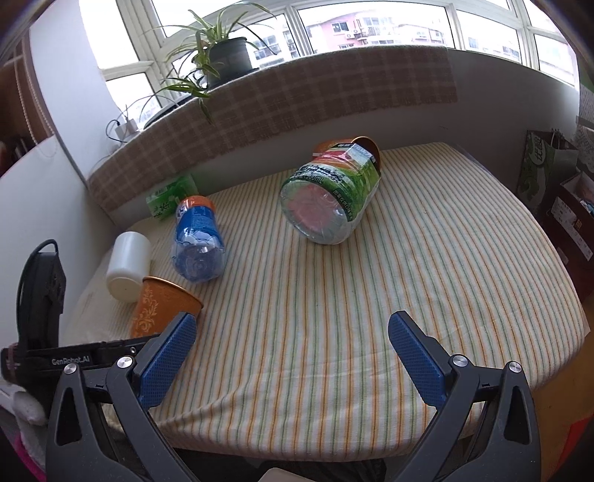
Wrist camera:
<question>Say how far pixel (x=244, y=376) is from pixel (x=411, y=204). (in metres)</question>
<answer>0.261 m</answer>
<question>Say how far pixel (x=396, y=347) is from pixel (x=420, y=213). (in metres)</question>
<answer>0.196 m</answer>
<question>Say how far pixel (x=145, y=326) is from pixel (x=300, y=300). (in metres)</question>
<answer>0.150 m</answer>
